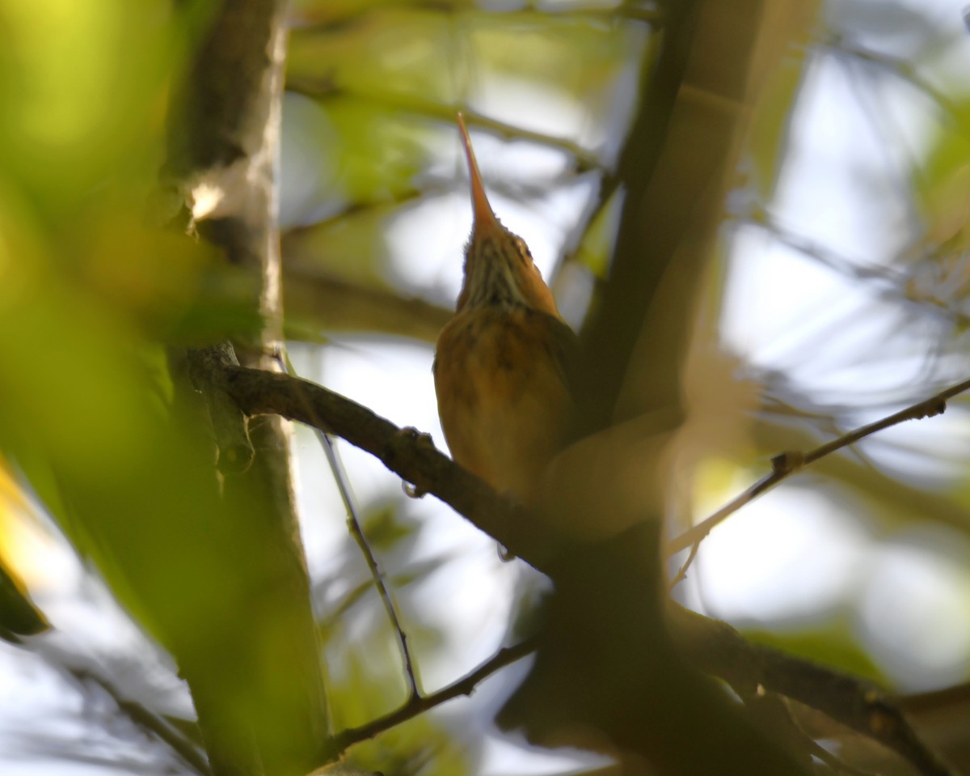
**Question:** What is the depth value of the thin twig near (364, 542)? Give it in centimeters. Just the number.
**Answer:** 59.6

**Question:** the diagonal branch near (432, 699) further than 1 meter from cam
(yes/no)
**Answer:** no

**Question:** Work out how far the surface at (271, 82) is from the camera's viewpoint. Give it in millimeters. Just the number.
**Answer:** 778

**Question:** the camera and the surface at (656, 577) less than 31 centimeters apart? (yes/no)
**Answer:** no

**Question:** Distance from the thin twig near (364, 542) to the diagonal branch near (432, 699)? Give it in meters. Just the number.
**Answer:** 0.085

